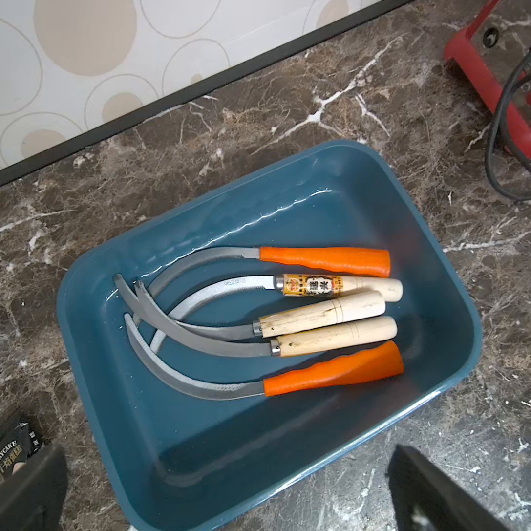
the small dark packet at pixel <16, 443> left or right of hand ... left
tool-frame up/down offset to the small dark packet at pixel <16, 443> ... down by 19.0 centimeters
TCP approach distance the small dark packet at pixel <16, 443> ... 15.2 centimeters
